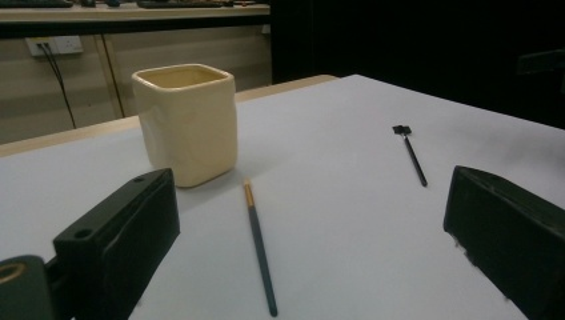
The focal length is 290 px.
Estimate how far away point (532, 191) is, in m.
0.328
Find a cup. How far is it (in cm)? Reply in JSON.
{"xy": [183, 92], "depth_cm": 25.3}
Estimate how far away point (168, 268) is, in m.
0.224
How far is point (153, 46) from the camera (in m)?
1.400
